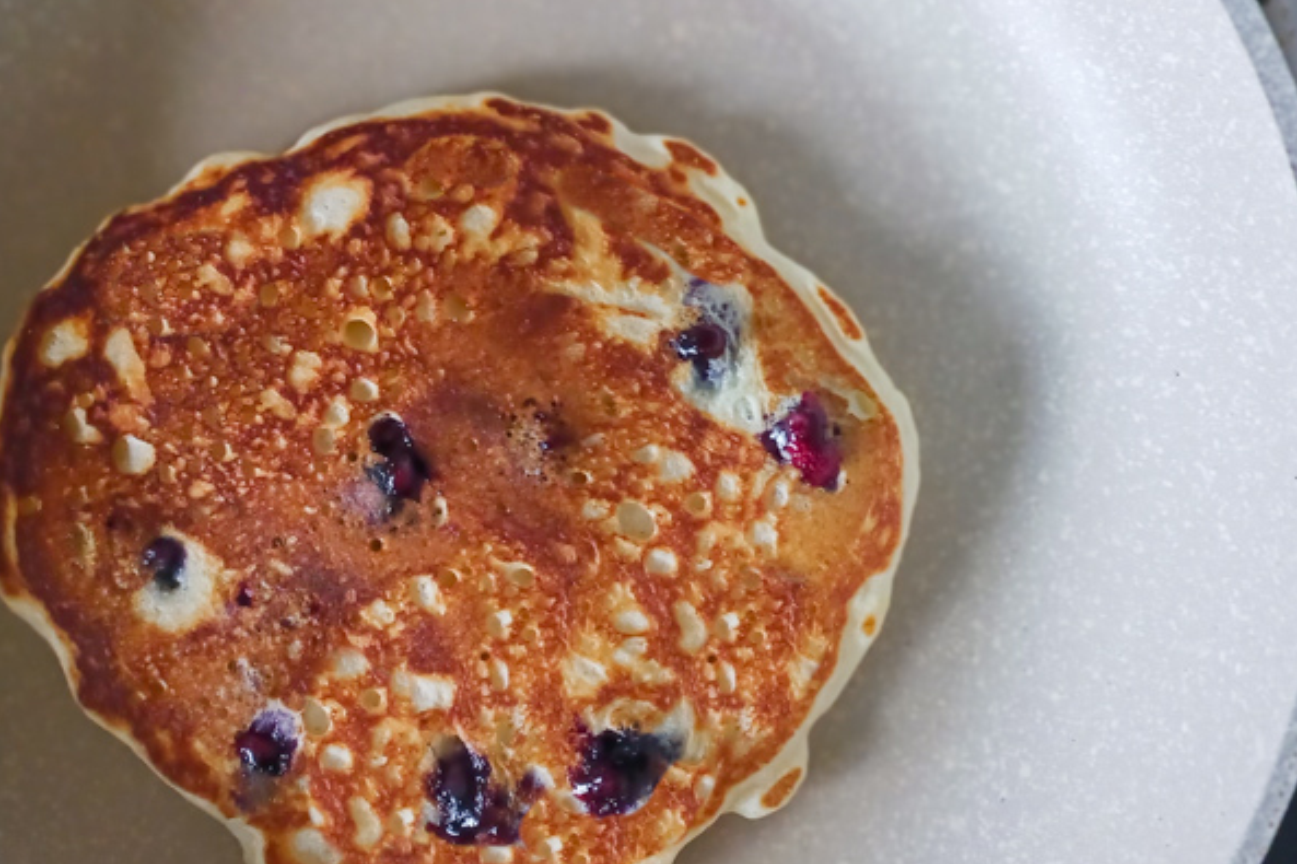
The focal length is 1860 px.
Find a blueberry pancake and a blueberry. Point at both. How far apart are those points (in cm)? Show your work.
Blueberry pancake: pixel (451, 510), depth ≈ 24.7 cm
Blueberry: pixel (622, 768), depth ≈ 24.7 cm
Offset across the image ≈ 4.1 cm
Depth offset = 24.7 − 24.7 = 0.0 cm
Distance = √(offset across the image² + depth offset²) = √(4.1² + 0.0²) = 4.1 cm
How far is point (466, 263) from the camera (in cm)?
24.9
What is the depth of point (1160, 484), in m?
0.260
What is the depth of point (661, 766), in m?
0.249
